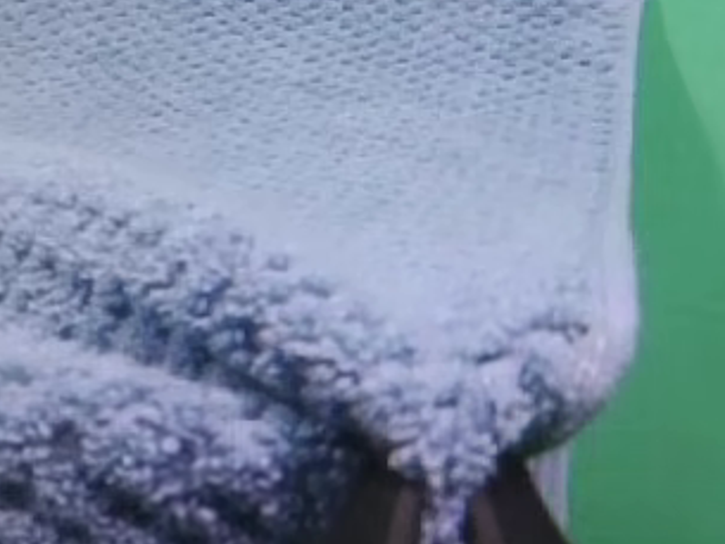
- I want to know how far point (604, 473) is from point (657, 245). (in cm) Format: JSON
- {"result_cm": 7.5}
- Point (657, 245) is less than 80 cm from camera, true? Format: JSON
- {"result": true}
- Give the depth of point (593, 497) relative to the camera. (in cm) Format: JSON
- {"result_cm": 34.9}
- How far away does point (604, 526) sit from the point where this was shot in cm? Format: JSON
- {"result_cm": 34.6}
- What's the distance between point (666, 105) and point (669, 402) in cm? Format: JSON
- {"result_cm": 10.0}
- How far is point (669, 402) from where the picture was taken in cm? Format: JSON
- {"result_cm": 35.5}
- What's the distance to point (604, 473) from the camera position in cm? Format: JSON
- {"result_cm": 35.1}
